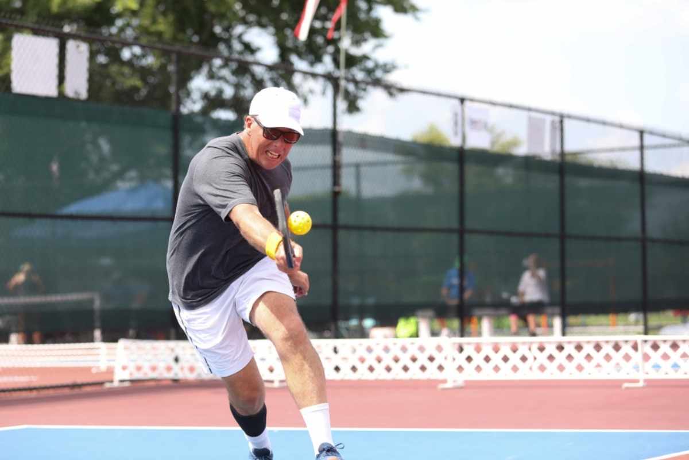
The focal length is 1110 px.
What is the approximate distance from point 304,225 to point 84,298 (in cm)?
731

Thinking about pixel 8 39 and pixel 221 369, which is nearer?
pixel 221 369

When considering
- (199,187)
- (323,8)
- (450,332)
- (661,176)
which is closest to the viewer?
(199,187)

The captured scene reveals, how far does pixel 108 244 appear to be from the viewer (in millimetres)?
11375

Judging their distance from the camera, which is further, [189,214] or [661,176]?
[661,176]

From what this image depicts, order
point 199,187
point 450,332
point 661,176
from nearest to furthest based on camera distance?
point 199,187, point 450,332, point 661,176

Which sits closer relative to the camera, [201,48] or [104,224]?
[104,224]

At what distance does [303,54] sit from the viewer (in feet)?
75.4

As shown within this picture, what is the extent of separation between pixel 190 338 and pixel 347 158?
8.56 meters

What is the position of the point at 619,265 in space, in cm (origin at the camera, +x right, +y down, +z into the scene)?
(440, 57, 1775)

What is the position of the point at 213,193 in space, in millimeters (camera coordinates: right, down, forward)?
(-514, -143, 4340)

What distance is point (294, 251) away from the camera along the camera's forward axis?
157 inches

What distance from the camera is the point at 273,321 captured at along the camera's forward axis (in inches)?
175

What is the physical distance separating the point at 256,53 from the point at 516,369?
36.5 feet

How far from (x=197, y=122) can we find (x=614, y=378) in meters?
5.22

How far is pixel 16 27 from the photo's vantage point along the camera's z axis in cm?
1038

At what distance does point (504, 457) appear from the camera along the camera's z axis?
6070 millimetres

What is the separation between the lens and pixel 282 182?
192 inches

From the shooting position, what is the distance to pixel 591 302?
674 inches

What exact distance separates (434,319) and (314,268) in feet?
8.14

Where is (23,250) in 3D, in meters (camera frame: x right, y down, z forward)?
(-3.09, 0.20, 10.67)

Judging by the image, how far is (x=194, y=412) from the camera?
910 centimetres

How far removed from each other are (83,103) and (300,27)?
316 centimetres
